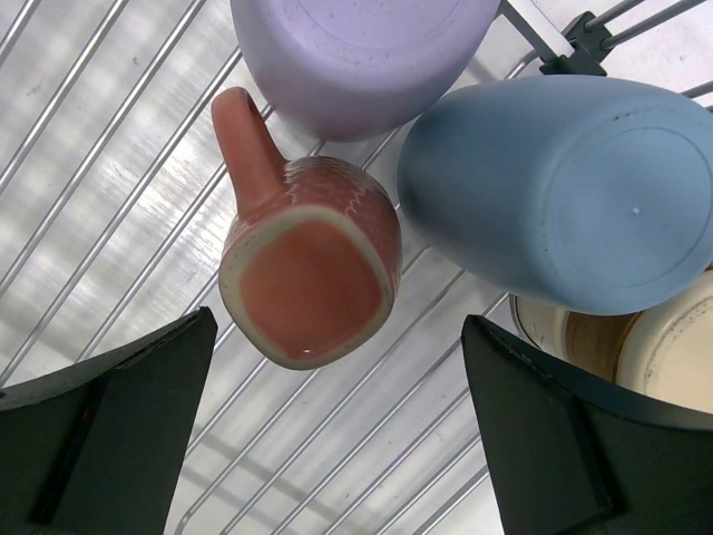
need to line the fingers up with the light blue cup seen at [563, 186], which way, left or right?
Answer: right
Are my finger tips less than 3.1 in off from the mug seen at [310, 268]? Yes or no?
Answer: yes
